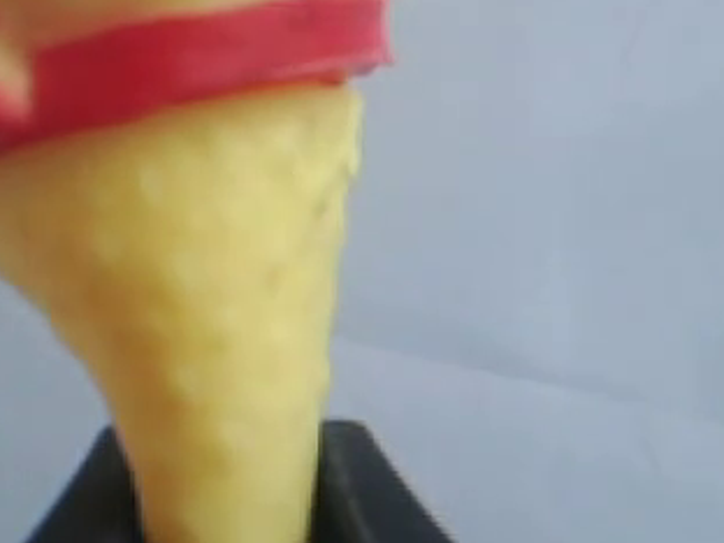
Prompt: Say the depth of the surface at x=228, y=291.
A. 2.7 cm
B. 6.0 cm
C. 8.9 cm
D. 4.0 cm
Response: C

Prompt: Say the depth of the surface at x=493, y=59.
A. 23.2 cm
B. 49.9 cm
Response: B

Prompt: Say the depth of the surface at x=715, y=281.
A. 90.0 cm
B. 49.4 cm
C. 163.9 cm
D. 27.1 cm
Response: B

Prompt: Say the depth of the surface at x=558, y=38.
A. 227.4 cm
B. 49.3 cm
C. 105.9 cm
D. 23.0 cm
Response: B

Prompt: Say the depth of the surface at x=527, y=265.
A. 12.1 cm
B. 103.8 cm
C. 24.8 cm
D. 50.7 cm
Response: D

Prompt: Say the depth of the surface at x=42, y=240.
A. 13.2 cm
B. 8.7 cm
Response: B

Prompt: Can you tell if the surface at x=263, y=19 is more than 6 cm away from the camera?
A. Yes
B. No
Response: A

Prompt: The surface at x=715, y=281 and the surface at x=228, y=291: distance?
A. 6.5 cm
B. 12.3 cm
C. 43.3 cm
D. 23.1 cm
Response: C

